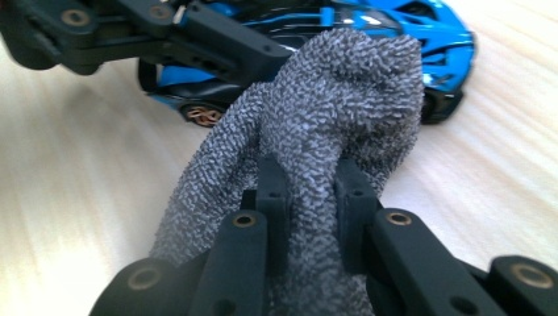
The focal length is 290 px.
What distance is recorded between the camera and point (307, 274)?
69 mm

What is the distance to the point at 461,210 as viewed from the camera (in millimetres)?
110

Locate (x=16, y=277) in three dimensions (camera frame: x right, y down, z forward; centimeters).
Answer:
(-12.7, 5.8, 13.8)

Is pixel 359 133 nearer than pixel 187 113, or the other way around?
pixel 359 133

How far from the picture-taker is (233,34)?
0.320 feet

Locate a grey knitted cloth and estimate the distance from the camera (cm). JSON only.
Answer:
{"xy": [316, 125], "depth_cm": 7.6}

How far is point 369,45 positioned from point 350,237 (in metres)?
0.048

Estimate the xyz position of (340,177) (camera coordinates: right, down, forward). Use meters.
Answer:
(0.016, 0.005, 0.076)

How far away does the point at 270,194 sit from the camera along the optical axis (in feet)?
0.229

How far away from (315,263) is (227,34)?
0.077 m

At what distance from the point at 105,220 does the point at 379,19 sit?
161 mm

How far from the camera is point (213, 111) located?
136mm

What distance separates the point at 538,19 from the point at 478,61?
37 mm

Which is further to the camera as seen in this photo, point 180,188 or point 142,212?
point 142,212

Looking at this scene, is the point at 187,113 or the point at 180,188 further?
the point at 187,113

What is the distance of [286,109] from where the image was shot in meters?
0.081

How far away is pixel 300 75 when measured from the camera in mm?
81

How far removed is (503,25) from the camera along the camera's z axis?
13.9 centimetres
